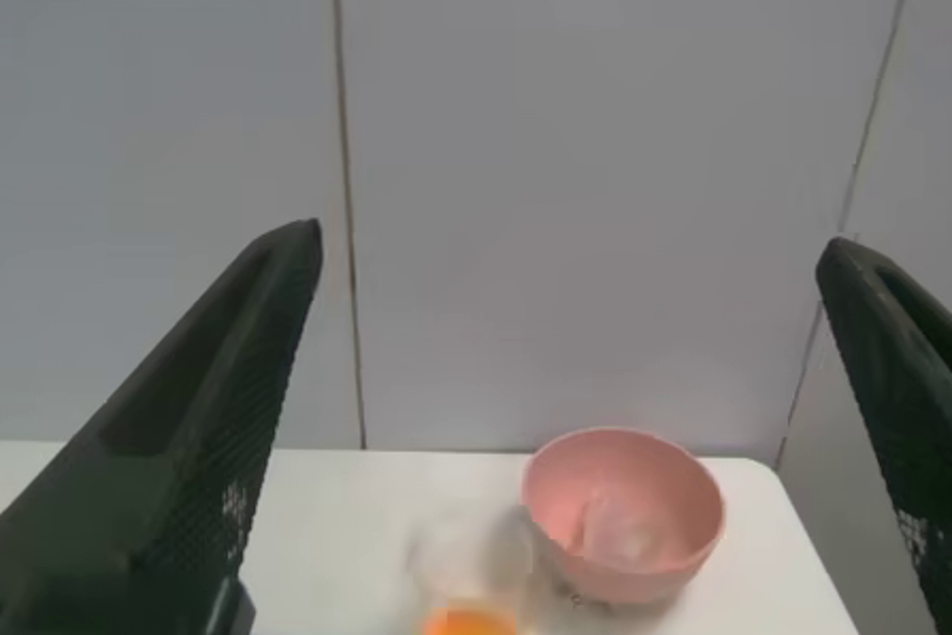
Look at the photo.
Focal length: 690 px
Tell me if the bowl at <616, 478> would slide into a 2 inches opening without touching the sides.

no

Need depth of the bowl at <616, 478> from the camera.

581 millimetres

